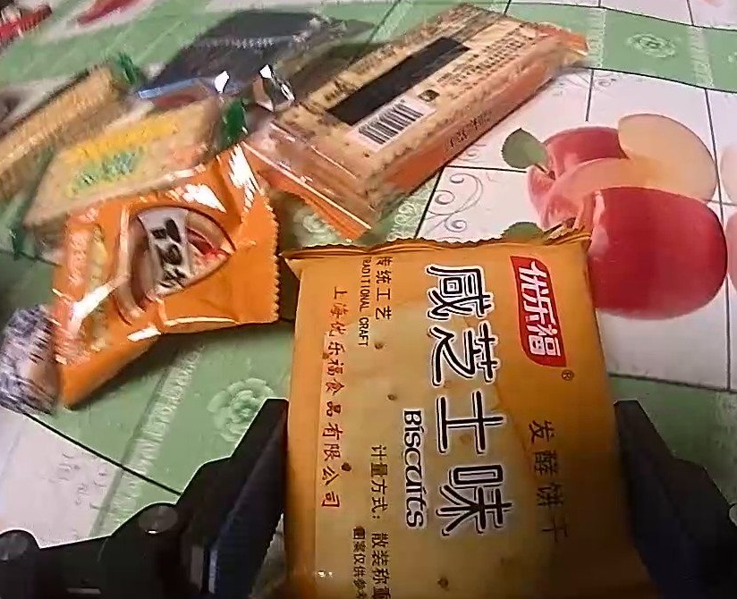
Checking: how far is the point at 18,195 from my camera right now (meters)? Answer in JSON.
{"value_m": 0.241}
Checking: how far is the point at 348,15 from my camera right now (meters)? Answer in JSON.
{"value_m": 0.265}
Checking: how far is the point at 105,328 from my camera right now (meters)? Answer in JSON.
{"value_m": 0.150}
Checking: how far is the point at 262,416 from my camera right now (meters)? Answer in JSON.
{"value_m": 0.113}
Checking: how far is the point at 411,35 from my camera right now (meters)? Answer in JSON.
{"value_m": 0.202}
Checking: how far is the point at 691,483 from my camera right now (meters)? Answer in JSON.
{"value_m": 0.077}
